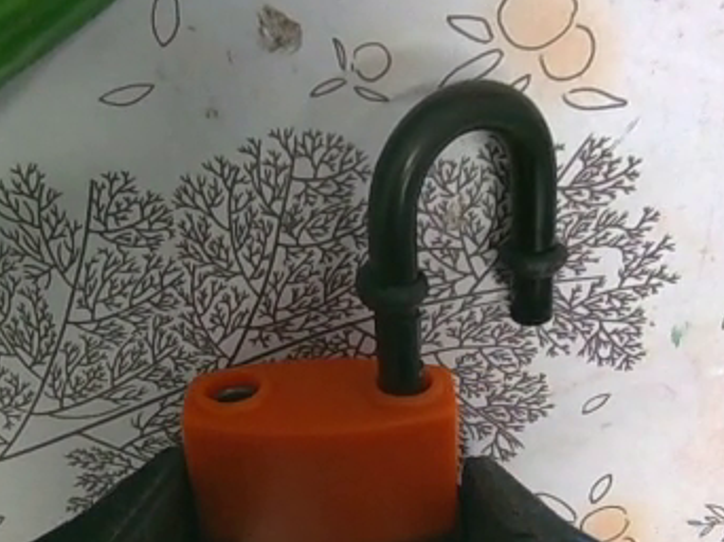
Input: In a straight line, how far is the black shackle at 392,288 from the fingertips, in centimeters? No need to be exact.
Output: 5 centimeters
